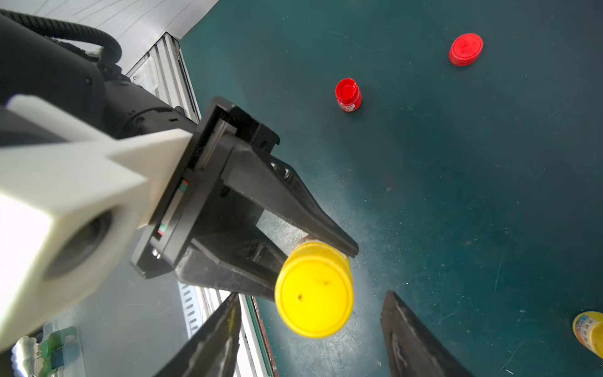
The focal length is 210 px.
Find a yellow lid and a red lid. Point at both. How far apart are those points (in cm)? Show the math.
Yellow lid: pixel (315, 284), depth: about 9.2 cm
Red lid: pixel (465, 50), depth: about 26.4 cm
Difference across the image: about 27.7 cm
Depth difference = 26.4 - 9.2 = 17.2 cm
Total distance = sqrt(difference across the image^2 + depth difference^2) = sqrt(27.7^2 + 17.2^2) = 32.6 cm
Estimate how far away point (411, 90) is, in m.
0.294
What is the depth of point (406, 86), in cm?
29.7
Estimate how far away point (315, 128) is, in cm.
34.1
